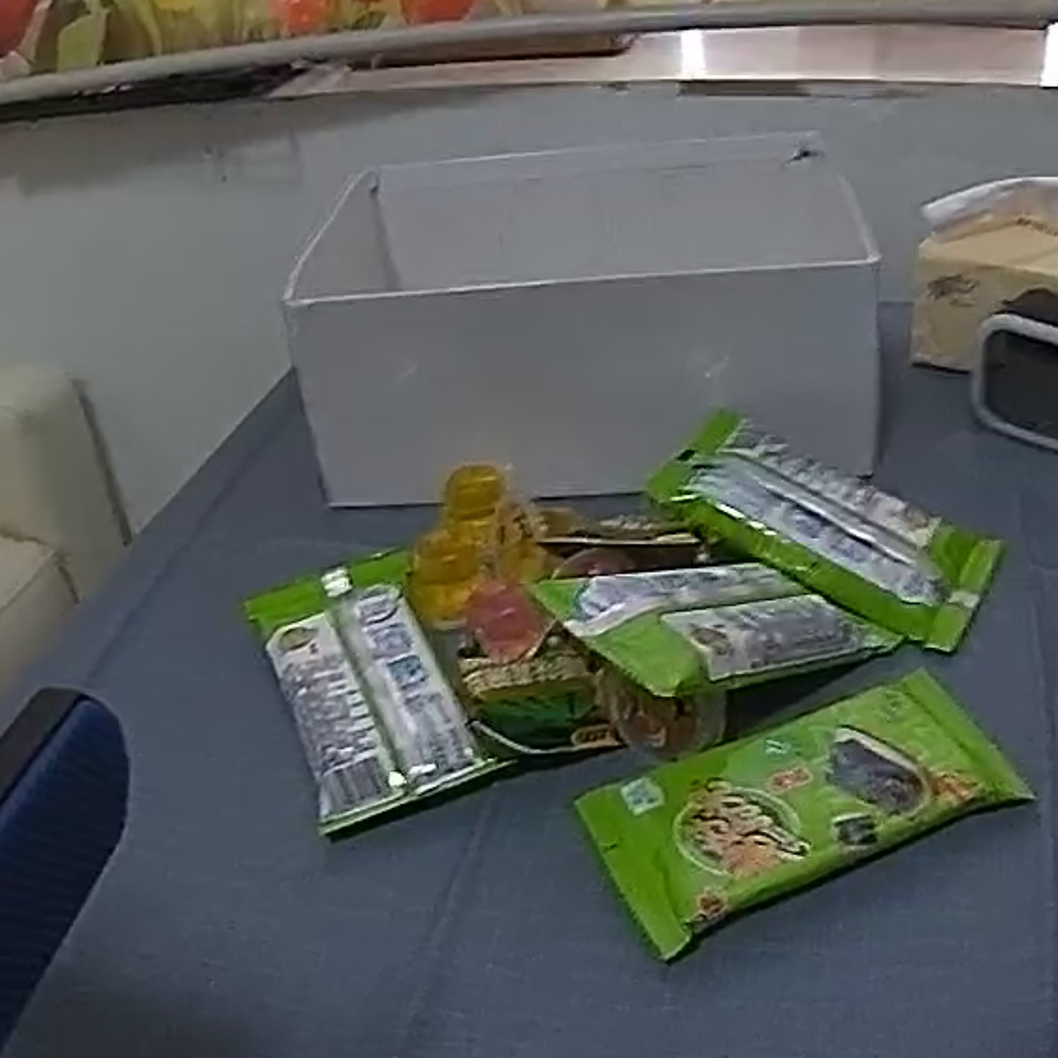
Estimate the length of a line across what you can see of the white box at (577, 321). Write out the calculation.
Real size ≈ 27.9 cm
Edge pixels: (290, 344), (876, 299)
Apparent size = sqrt((876 - 290)^2 + (344 - 299)^2) = 588 px
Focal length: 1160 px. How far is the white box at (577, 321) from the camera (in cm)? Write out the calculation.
Distance = focal length * real size / apparent size = 1160 * 27.9 / 588 = 55.0 cm
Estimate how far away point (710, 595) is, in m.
0.436
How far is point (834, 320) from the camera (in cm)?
53.5
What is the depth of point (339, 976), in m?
0.343
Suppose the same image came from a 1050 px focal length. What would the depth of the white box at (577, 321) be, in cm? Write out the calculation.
Distance = focal length * real size / apparent size = 1050 * 27.9 / 588 = 49.8 cm
